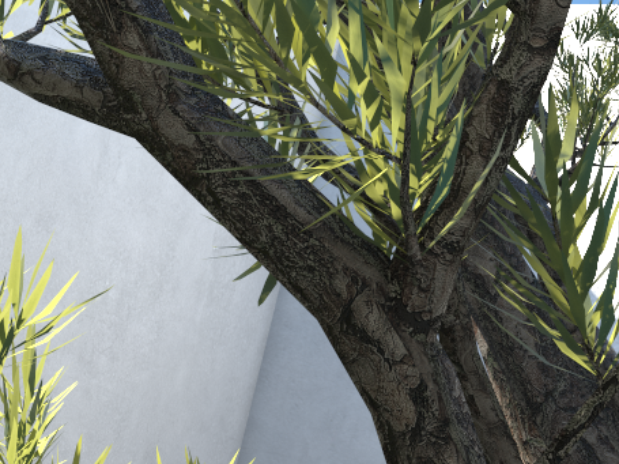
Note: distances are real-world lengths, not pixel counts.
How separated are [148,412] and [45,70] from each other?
4451 millimetres

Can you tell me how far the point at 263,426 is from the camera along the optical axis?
5.15 meters

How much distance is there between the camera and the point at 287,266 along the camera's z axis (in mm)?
217

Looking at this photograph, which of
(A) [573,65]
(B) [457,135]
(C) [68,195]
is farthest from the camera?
(C) [68,195]

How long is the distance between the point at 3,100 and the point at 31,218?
404mm

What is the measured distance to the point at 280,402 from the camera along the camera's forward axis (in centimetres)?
514

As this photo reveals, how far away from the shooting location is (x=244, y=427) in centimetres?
518

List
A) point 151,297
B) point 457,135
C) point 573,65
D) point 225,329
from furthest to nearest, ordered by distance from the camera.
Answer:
point 225,329 → point 151,297 → point 573,65 → point 457,135

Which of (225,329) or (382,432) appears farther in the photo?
(225,329)

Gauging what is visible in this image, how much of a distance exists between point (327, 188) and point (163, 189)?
100 cm

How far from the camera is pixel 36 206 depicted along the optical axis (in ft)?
13.0

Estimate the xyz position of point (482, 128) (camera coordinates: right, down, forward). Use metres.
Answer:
(0.03, -0.02, 0.21)

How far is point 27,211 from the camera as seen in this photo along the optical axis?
12.9 feet

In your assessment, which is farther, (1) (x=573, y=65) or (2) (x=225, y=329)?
(2) (x=225, y=329)

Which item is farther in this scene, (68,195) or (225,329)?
(225,329)

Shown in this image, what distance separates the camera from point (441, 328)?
24 cm

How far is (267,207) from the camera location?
213 millimetres

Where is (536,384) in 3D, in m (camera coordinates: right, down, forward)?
(0.10, 0.06, 0.52)

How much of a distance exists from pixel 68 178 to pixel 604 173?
2.03 metres

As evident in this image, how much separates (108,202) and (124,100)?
4.09 metres

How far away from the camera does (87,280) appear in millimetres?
4206

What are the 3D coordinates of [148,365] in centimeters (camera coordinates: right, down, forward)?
(-61, 51, 456)

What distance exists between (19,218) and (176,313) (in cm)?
96
